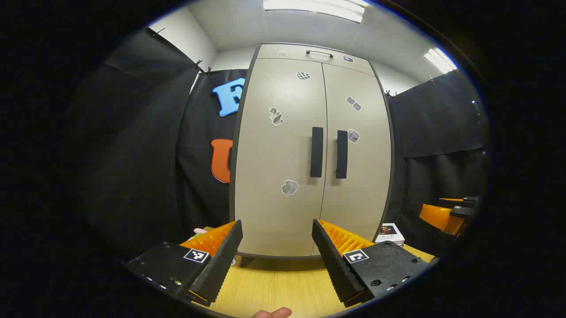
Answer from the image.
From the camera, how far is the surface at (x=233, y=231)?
11.6 cm
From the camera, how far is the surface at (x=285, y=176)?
35.4 cm
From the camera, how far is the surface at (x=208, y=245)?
8.1 cm
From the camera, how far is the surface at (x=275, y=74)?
36.0 cm
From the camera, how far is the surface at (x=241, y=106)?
35.4 cm
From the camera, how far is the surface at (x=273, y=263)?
40.6 cm
